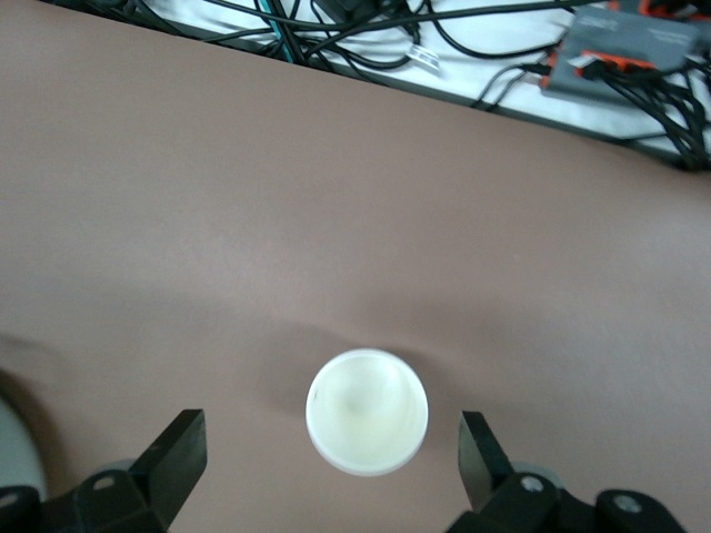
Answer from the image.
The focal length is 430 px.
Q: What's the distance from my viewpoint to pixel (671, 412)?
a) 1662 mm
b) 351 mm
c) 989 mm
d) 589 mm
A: b)
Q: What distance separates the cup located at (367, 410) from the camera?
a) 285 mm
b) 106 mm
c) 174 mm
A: a)
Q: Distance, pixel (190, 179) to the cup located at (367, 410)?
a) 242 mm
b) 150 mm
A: a)
